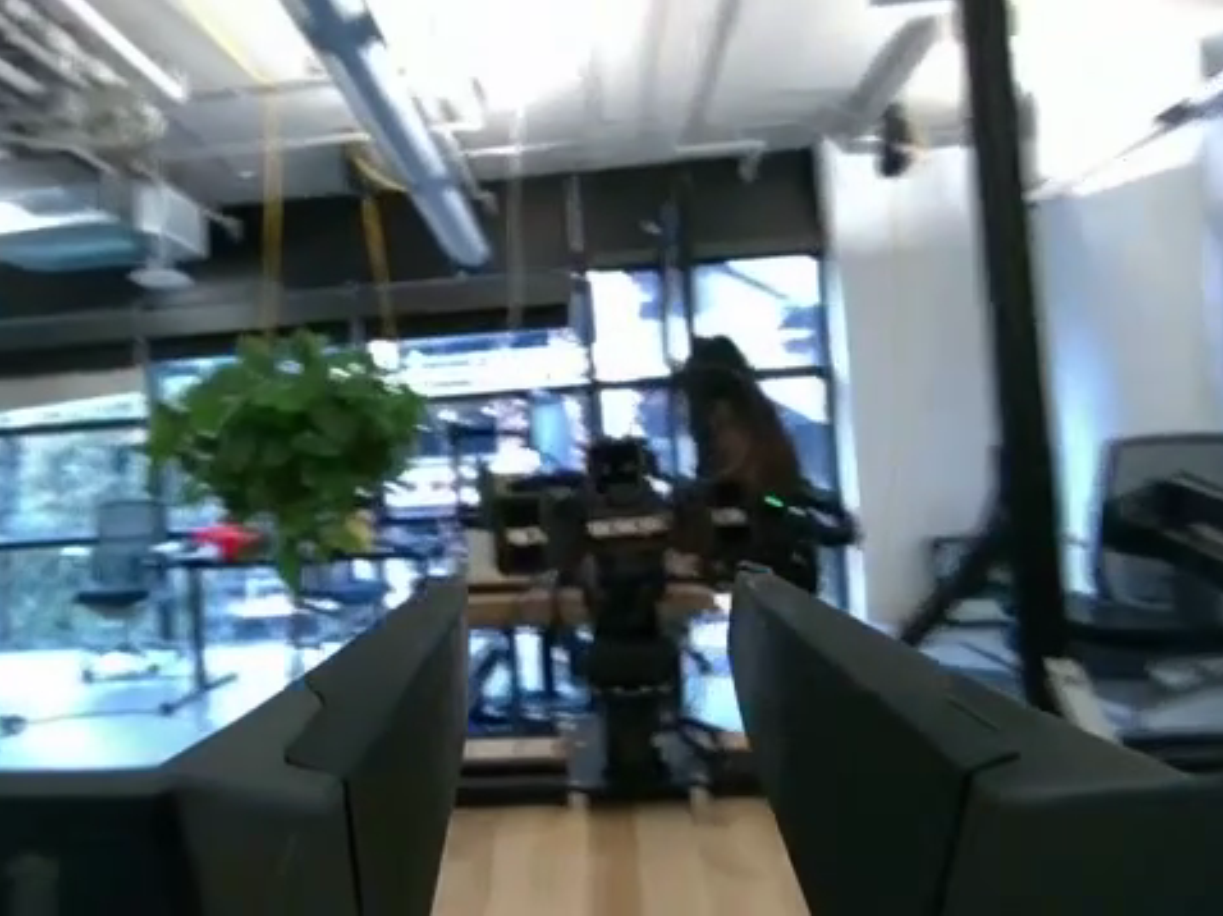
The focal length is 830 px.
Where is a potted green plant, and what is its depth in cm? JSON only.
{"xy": [285, 438], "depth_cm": 62.6}
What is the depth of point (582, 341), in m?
4.736
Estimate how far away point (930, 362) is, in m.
4.607
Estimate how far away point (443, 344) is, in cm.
480.2
